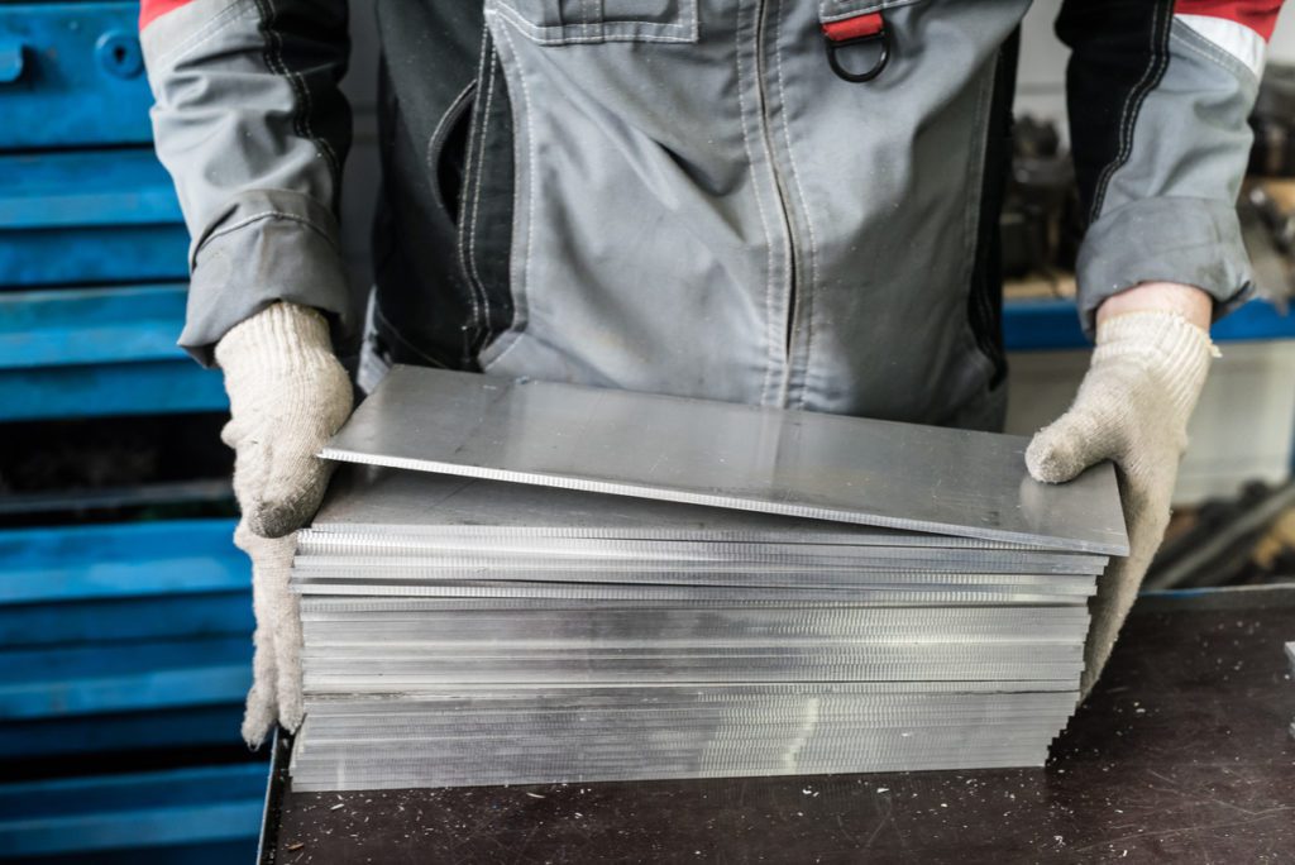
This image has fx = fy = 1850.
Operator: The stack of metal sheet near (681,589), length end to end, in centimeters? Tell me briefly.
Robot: close to 38.9 centimeters
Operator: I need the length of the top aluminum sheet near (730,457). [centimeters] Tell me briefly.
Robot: Roughly 38.4 centimeters.
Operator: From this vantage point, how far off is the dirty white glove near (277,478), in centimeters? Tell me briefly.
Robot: Roughly 90.1 centimeters.
